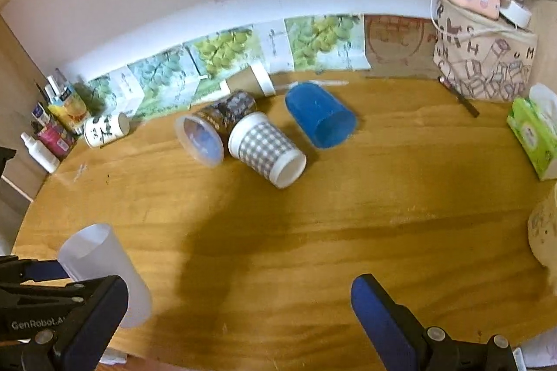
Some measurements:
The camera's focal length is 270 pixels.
Suppose you tipped the photo onto its side so its top edge faced right. Which of the white plastic cup seen at (92, 254) or the grey checked paper cup seen at (256, 142) would sit nearer the left edge? The white plastic cup
If I drag the white plastic cup seen at (92, 254) straight toward the grey checked paper cup seen at (256, 142), which way does it move in the image, right or left? Right
For someone standing across from the camera and looking straight back at it, is the white plastic cup seen at (92, 254) to the left or right of the blue cup seen at (327, 123)? Right
Which direction should the white plastic cup seen at (92, 254) be pushed, away from the camera or toward the camera, so it ends up the same distance from the lens as the blue cup seen at (327, 123)? Away from the camera
If the camera faces along -z, as in OpenGL, which would have the larger z coordinate, the white plastic cup seen at (92, 254) or the grey checked paper cup seen at (256, 142)? The white plastic cup
